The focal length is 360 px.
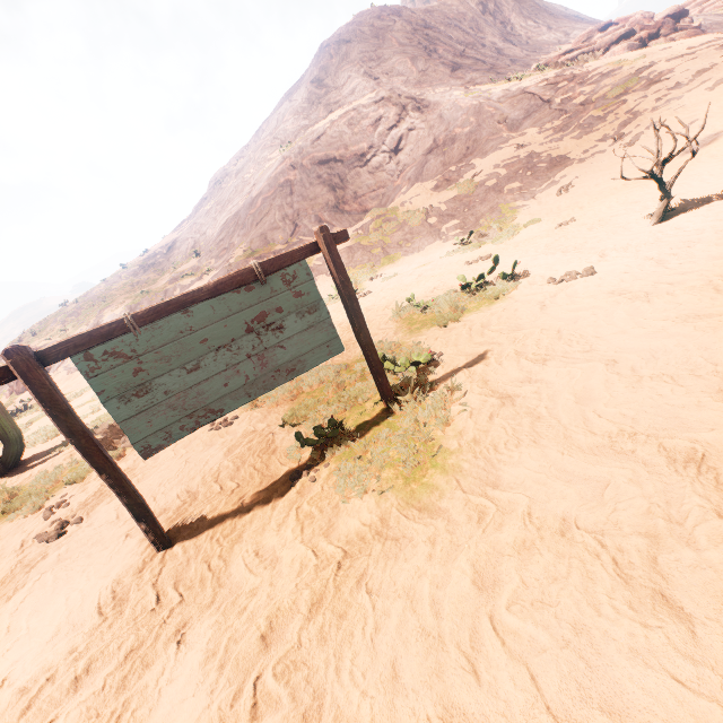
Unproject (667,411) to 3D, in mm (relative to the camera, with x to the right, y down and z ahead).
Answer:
(2406, 396, 2846)

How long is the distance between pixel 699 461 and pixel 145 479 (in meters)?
6.21

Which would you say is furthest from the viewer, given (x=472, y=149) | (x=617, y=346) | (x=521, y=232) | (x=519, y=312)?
(x=472, y=149)

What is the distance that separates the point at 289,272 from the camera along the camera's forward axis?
12.9ft

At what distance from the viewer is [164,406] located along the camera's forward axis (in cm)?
351

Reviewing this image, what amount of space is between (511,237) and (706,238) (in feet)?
23.0

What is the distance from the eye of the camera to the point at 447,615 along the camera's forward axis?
2.06 m

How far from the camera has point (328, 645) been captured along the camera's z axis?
2158 millimetres

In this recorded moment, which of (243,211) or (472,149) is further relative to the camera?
(243,211)

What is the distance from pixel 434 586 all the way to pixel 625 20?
4696 cm

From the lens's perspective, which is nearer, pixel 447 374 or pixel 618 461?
pixel 618 461

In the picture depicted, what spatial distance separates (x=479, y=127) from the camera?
2047cm

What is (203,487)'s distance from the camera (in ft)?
14.6

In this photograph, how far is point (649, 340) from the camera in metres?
3.81

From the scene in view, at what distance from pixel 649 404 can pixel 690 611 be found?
174 cm

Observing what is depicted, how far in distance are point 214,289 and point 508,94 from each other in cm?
2555

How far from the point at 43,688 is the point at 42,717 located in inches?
10.1

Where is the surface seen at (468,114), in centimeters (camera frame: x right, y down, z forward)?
(634, -1465, 2145)

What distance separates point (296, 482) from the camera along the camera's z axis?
3781mm

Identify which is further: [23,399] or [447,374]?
[23,399]

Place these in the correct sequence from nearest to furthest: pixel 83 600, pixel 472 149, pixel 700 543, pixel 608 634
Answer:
pixel 608 634, pixel 700 543, pixel 83 600, pixel 472 149

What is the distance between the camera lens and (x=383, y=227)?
18672mm

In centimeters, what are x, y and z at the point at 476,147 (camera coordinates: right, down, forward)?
(635, -1185, 2002)
